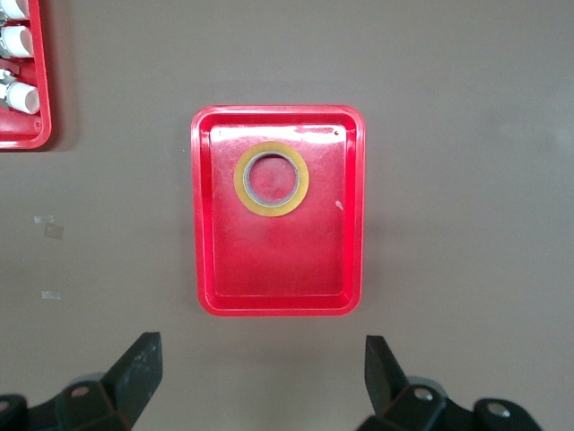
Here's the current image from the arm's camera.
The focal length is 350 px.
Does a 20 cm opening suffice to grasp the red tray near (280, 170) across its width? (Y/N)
N
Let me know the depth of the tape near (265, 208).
It's about 54.0 cm away.
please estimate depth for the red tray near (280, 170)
56.1 cm, roughly.
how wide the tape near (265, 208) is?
Best guess: 11.5 cm.
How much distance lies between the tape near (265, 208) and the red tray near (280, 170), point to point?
I get 7.0 cm.
